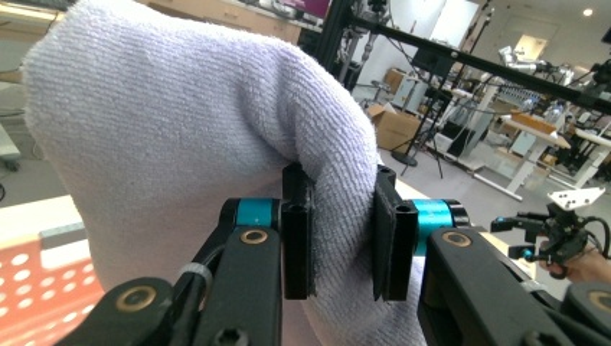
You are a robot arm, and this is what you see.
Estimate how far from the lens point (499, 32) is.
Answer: Maybe 4.424 m.
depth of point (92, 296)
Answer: Around 0.305 m.
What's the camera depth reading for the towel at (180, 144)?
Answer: I'd say 0.115 m.
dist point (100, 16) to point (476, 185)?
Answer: It's about 3.527 m.
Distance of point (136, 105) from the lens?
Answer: 0.113 m, roughly.
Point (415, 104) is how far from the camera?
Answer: Looks like 4.167 m.
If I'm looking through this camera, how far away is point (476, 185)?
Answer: It's about 3.134 m away.
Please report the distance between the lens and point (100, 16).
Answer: I'd estimate 0.092 m.
